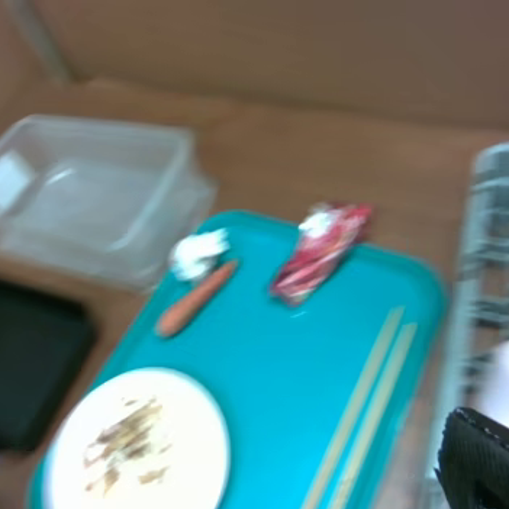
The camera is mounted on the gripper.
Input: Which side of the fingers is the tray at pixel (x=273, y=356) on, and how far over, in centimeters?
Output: 5.8 centimeters right
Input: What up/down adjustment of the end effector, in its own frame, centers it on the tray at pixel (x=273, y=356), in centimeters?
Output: 22.8 centimeters down
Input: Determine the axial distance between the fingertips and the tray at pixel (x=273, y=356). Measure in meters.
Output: ~0.338 meters
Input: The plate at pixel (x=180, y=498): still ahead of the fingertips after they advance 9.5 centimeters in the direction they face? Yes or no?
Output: yes
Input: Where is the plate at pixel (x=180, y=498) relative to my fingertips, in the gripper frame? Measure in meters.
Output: 0.035 meters left / 0.310 meters down / 0.230 meters forward
